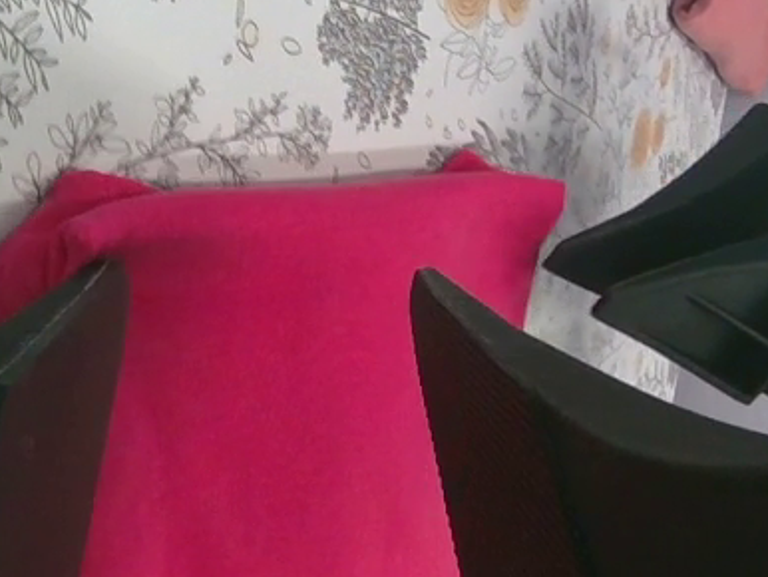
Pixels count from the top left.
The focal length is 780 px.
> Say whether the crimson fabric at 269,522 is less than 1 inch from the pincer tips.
No
